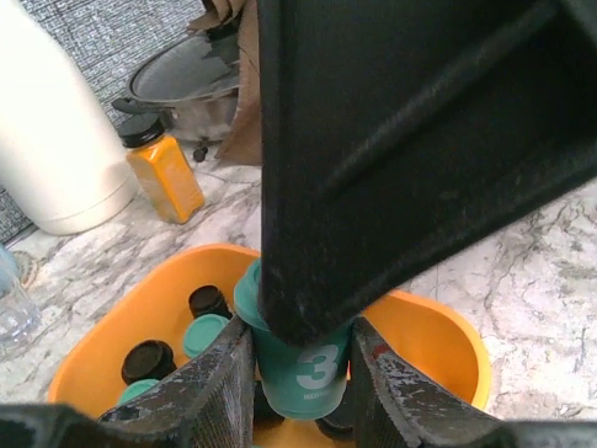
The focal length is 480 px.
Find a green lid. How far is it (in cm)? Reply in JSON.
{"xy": [206, 328], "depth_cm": 32.9}
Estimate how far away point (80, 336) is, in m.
0.420
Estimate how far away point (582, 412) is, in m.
0.275
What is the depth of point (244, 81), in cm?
51.5
